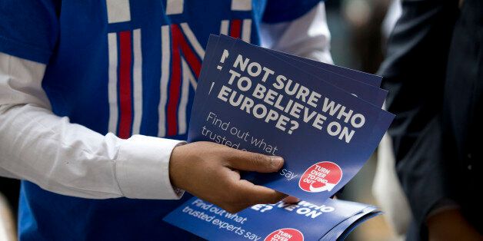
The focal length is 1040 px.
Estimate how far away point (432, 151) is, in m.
1.652
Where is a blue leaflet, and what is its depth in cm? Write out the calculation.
Position in the image: (287, 117)
Edge pixels: (201, 77), (370, 154)
Apparent size = sqrt((370 - 201)^2 + (154 - 77)^2) = 186 px
Real size ≈ 20.7 cm
Depth = focal length * real size / apparent size = 1040 * 20.7 / 186 = 115.7 cm
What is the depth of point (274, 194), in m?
1.161
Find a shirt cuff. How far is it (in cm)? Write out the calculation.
Position in the image: (146, 168)
Edge pixels: (137, 135), (156, 199)
Apparent size = sqrt((156 - 137)^2 + (199 - 135)^2) = 67 px
Real size ≈ 7.7 cm
Depth = focal length * real size / apparent size = 1040 * 7.7 / 67 = 119.5 cm
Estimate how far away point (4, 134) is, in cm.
121.8
